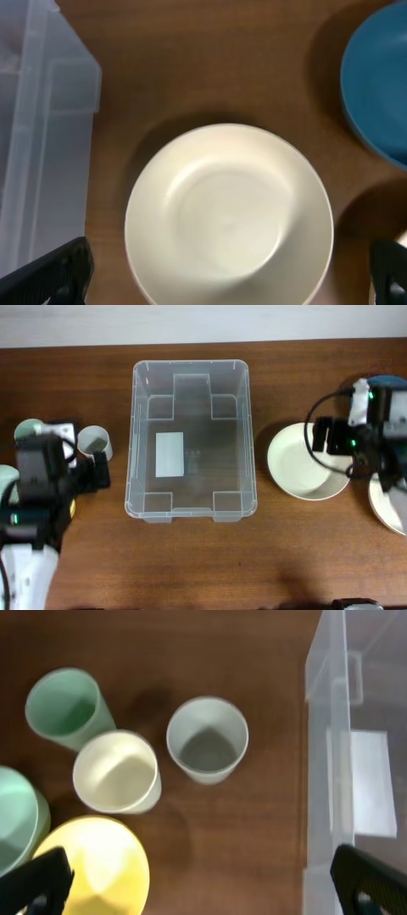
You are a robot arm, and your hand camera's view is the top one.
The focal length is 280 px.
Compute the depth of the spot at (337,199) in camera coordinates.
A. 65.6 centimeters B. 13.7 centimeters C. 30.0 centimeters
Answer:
C. 30.0 centimeters
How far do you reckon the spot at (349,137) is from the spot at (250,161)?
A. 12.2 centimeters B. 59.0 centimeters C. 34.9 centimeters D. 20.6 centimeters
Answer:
A. 12.2 centimeters
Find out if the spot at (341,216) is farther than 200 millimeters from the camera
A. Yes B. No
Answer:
A. Yes
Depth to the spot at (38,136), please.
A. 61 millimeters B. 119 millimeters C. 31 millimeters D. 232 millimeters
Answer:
D. 232 millimeters
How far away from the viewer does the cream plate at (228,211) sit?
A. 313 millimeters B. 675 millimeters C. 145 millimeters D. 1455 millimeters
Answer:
A. 313 millimeters
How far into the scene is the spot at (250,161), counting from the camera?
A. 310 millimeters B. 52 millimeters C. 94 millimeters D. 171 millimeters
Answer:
A. 310 millimeters
